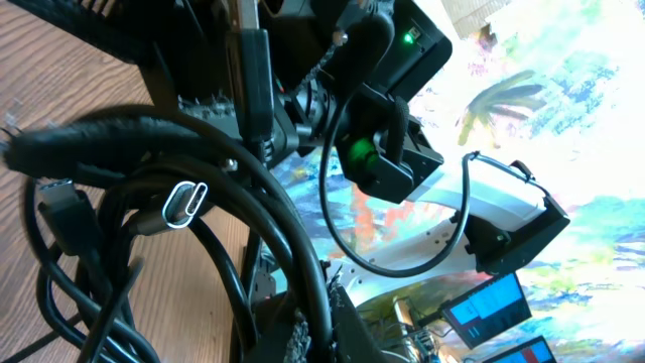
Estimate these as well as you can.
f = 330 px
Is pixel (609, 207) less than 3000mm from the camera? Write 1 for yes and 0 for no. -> 1
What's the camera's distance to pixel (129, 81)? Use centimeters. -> 55.4cm
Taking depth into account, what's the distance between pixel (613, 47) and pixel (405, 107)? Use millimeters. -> 1026mm
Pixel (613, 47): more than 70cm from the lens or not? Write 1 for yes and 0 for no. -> 1
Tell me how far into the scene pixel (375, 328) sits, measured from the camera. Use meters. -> 1.527m
